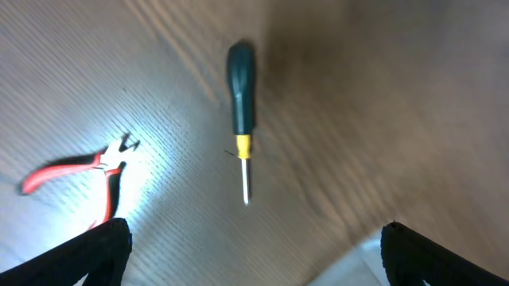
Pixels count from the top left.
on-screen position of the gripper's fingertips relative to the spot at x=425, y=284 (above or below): above
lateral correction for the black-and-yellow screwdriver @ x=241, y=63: left
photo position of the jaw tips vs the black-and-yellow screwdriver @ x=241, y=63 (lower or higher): lower
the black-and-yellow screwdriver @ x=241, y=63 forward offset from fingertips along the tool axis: 15.9cm
